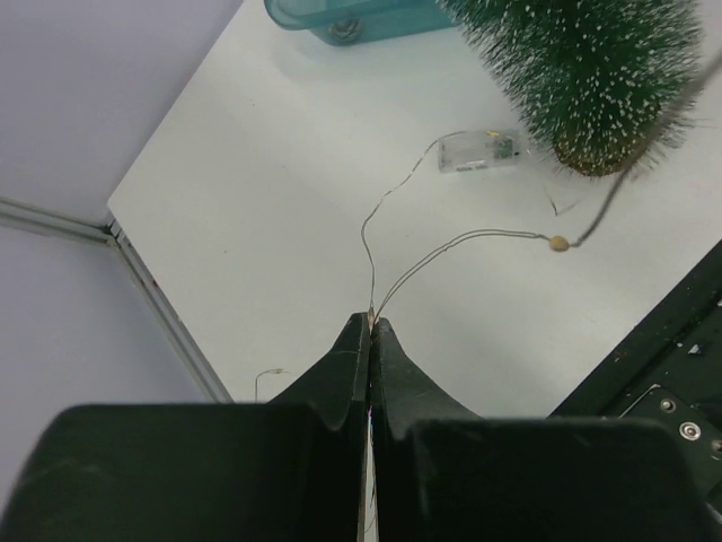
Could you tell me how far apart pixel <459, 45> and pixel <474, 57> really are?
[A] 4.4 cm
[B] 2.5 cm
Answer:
[B]
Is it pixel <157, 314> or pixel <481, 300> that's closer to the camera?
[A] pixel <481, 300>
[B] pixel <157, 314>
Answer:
[A]
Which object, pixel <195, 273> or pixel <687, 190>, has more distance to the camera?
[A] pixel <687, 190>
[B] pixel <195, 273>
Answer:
[B]
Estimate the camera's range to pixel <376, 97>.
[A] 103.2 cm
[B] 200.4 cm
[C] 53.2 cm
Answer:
[C]
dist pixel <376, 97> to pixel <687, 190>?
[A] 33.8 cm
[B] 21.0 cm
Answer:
[A]
